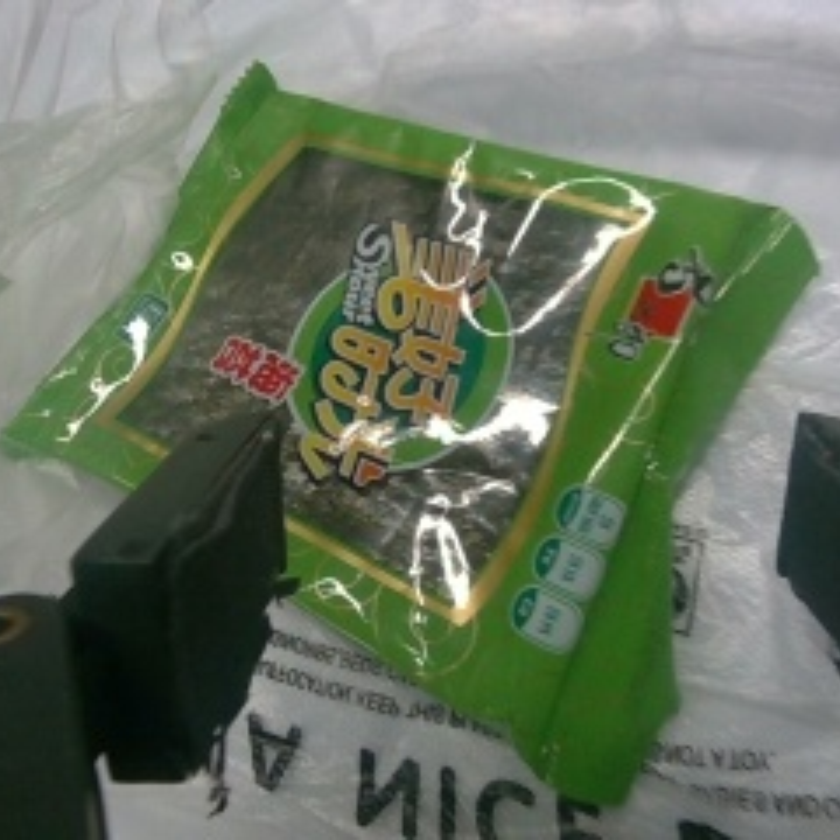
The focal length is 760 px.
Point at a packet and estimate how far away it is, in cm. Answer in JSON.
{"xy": [498, 309], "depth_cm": 15.4}
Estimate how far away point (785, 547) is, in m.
0.097
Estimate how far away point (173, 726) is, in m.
0.070
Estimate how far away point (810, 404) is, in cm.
15.1
